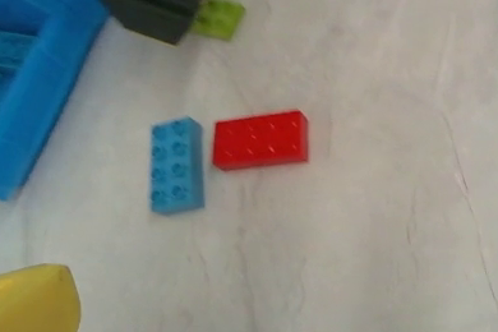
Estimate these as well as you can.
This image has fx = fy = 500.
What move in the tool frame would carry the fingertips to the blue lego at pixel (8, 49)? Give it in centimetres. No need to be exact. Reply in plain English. Shift 28 centimeters left, 8 centimeters down and 34 centimeters forward.
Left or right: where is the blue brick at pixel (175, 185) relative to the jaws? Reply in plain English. left
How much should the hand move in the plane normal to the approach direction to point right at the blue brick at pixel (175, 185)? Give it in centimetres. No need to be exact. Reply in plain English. Go 10 centimeters left and 13 centimeters down.
